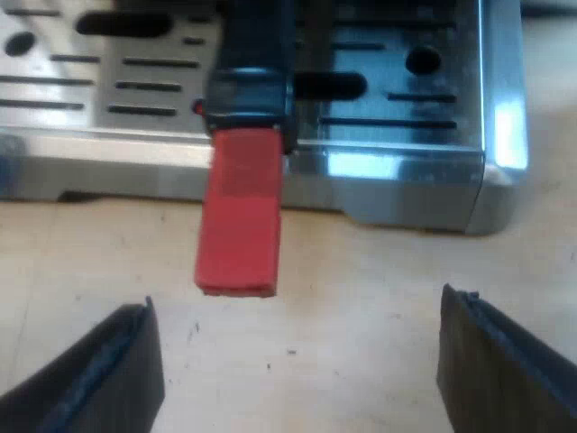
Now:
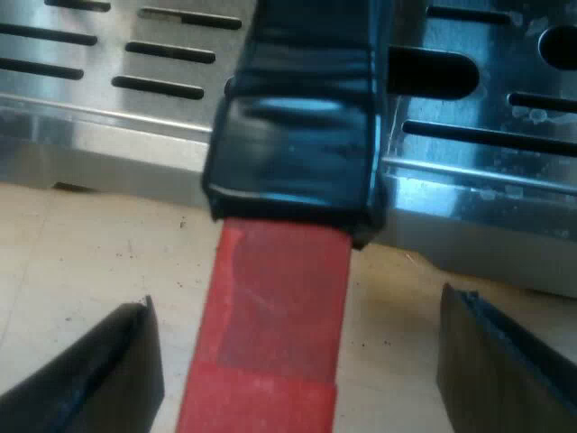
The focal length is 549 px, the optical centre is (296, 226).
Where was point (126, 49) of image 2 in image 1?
[115, 86]
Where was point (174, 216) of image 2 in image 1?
[155, 213]
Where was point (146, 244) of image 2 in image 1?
[136, 236]
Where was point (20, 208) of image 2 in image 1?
[29, 221]
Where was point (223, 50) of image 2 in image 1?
[187, 81]
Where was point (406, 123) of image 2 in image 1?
[321, 118]
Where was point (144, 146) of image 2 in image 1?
[135, 151]
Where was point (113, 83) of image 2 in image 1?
[107, 110]
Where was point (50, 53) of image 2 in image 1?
[57, 93]
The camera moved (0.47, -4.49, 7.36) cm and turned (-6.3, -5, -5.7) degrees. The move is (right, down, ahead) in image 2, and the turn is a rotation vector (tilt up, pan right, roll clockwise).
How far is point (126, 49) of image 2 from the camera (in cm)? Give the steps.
In image 1: (115, 86)
Lens distortion: small
Without the rotation = (115, 86) rotated by (6.3, 5, 5.7) degrees = (179, 8)
Shift in x = 179 − 126 = 53 px
Pixels from centre = 179 − 296 = -117 px
Depth = (focal length × move right − pixels from centre × move ahead) / shift = (549 × 0.47 − (-117) × 7.36) / 53 = (258.03 − (-861.12)) / 53 = 1119.15 / 53 = 21.1 cm
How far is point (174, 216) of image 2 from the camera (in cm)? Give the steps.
In image 1: (155, 213)
Lens distortion: small
Without the rotation = (155, 213) rotated by (6.3, 5, 5.7) degrees = (209, 142)
Shift in y = 142 − 216 = -74 px
Pixels from centre = 142 − 226 = -84 px
Depth = (focal length × move down − pixels from centre × move ahead) / shift = (549 × (-4.49) − (-84) × 7.36) / (-74) = (-2465.01 − (-618.24)) / (-74) = -1846.77 / (-74) = 25.0 cm
